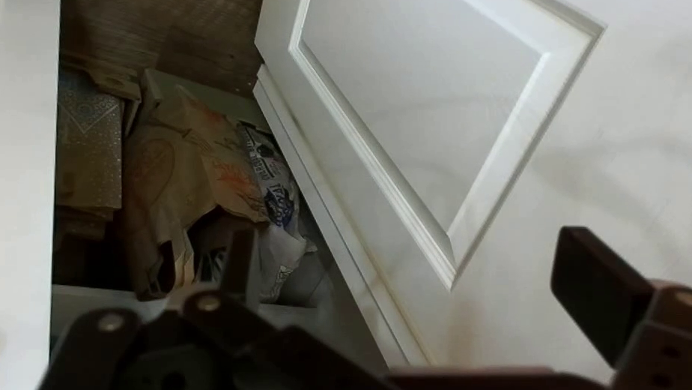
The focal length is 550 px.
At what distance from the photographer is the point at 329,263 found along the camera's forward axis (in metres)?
1.10

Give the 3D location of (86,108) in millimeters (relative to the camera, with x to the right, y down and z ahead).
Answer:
(-494, -165, 1017)

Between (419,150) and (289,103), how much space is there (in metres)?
0.44

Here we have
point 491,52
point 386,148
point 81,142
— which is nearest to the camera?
point 491,52

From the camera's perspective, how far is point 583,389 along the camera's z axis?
96 millimetres

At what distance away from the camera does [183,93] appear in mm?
1056

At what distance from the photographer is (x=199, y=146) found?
939 mm

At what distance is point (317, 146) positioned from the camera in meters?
0.96

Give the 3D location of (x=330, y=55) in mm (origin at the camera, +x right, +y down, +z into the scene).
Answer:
(-27, -232, 921)

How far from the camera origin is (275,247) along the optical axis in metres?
1.05

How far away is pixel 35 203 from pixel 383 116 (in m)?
0.47

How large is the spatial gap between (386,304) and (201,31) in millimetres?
738

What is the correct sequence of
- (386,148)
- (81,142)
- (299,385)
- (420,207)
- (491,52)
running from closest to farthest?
(299,385) < (491,52) < (420,207) < (386,148) < (81,142)

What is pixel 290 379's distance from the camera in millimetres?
85

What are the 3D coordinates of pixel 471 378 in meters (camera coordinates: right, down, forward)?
(0.022, 0.032, 0.097)

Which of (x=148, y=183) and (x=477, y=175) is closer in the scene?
(x=477, y=175)

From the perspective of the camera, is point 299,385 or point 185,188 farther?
point 185,188

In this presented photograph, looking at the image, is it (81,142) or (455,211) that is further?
(81,142)

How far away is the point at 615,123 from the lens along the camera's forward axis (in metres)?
0.46

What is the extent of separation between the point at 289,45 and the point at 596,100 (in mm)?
687

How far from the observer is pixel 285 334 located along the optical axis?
96 mm

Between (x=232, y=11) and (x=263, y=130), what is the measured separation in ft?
0.85

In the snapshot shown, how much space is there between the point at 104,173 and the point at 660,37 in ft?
2.82
